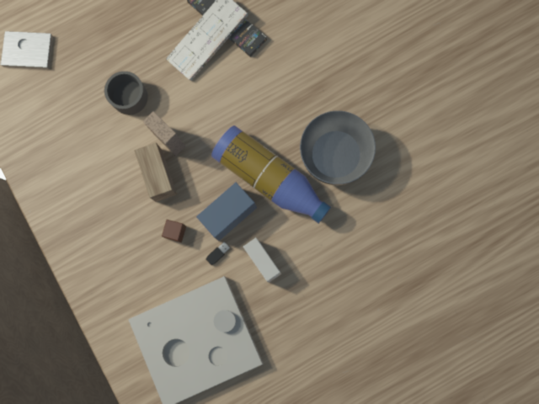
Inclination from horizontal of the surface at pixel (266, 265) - 0°
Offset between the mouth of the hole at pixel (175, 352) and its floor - 14 mm
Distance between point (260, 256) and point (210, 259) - 80 mm
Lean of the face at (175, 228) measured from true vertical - 89°
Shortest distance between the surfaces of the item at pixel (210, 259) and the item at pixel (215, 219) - 6 mm
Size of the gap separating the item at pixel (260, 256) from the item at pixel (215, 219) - 34 mm
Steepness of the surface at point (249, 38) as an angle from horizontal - 0°
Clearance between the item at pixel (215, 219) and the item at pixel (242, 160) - 10 mm
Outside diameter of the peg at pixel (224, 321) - 30 mm
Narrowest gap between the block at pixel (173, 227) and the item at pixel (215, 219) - 22 mm
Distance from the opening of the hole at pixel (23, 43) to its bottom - 5 mm
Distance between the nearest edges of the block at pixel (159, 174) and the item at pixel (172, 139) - 6 mm
